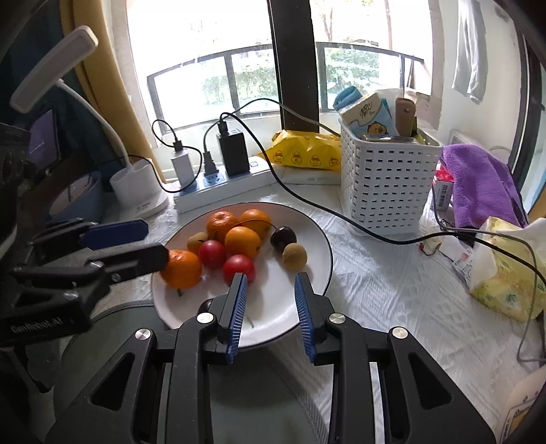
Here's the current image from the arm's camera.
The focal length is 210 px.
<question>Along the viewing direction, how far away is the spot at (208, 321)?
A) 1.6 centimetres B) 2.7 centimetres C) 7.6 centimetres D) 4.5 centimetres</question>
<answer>C)</answer>
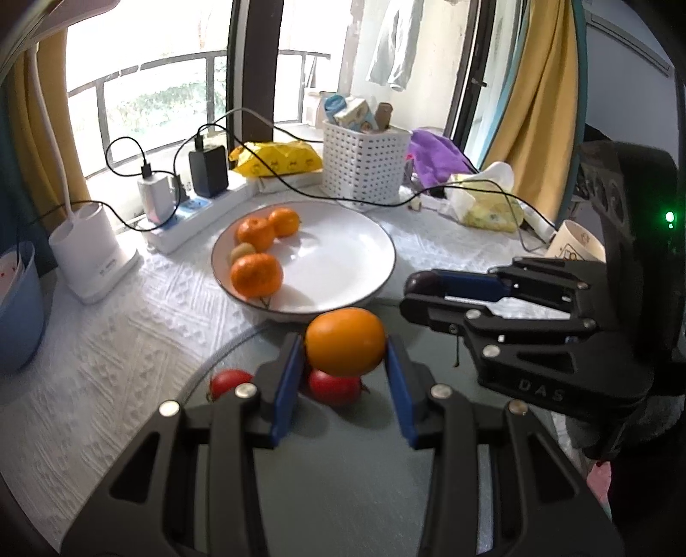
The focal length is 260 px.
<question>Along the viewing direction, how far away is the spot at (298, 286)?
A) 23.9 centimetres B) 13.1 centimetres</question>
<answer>A)</answer>
